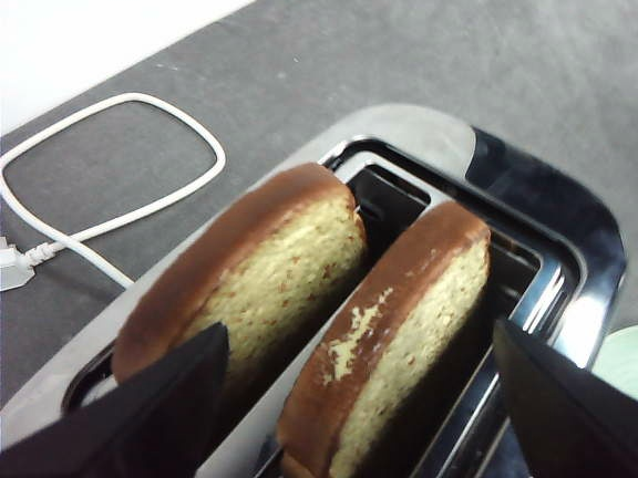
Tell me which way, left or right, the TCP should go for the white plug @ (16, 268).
left

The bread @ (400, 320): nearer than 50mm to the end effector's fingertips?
Yes.

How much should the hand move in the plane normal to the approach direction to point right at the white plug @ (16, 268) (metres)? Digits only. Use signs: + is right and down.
(-0.264, 0.102)

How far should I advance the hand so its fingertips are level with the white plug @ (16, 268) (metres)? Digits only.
0.239

